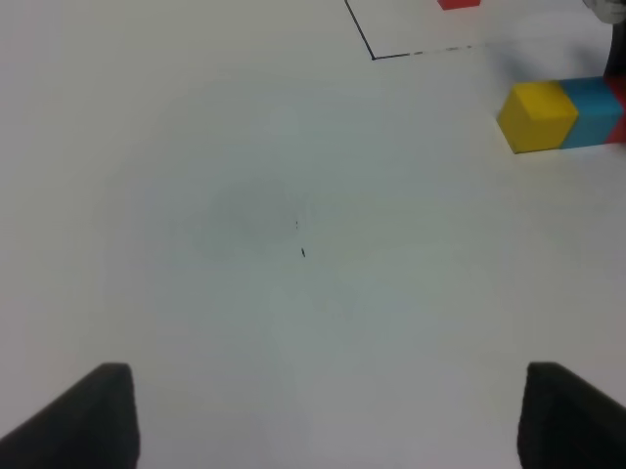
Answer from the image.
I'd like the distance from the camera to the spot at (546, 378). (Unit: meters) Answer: 0.112 m.
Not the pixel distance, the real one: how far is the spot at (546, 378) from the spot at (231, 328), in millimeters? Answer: 281 mm.
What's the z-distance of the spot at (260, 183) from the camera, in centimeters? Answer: 44.3 cm.
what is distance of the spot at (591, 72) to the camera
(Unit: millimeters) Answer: 539 mm.
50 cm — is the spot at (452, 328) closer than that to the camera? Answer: Yes.
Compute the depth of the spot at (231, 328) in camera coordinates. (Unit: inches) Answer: 14.7 in.
